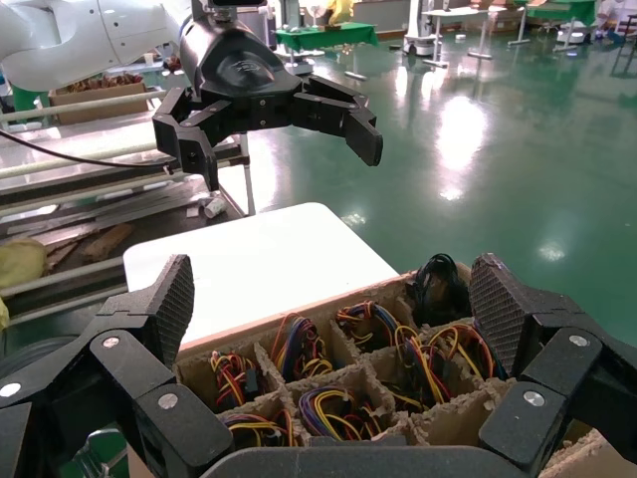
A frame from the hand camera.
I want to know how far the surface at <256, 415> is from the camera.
41.7 cm, roughly.
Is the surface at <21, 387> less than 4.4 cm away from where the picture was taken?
nope
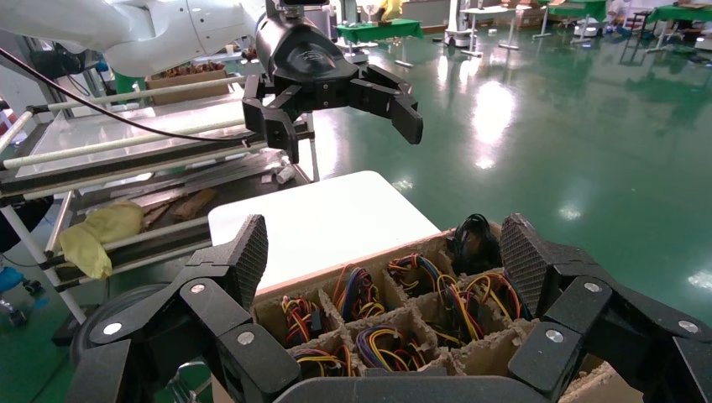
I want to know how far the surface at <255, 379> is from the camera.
7.0 cm, roughly.
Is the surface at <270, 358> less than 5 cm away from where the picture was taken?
nope
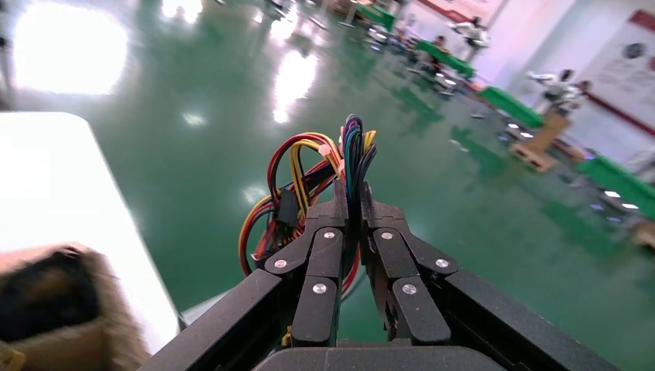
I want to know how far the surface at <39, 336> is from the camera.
34.7 cm, roughly.
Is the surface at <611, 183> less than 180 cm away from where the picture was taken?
nope
